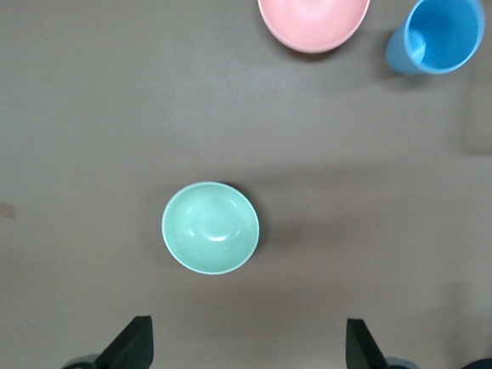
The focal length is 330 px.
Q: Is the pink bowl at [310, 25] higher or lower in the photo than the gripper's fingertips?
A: Higher
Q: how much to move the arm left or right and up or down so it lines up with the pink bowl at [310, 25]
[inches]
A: Right 2.4 inches, up 10.3 inches
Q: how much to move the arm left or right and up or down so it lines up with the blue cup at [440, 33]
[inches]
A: Right 8.7 inches, up 9.6 inches
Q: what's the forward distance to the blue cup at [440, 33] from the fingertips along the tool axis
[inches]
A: About 10.7 inches
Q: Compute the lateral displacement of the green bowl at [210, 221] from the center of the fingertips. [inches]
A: Left 3.3 inches
